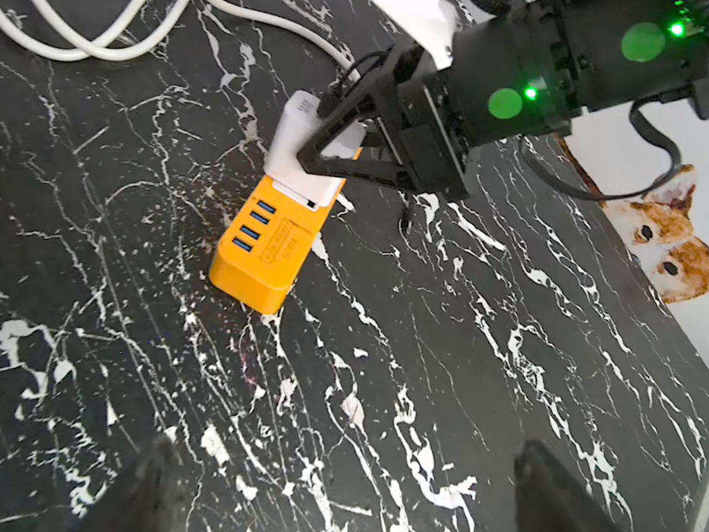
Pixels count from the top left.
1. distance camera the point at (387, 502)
325 mm
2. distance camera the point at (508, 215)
487 mm
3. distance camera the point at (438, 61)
217 mm
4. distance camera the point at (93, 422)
257 mm
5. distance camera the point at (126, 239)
291 mm
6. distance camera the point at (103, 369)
265 mm
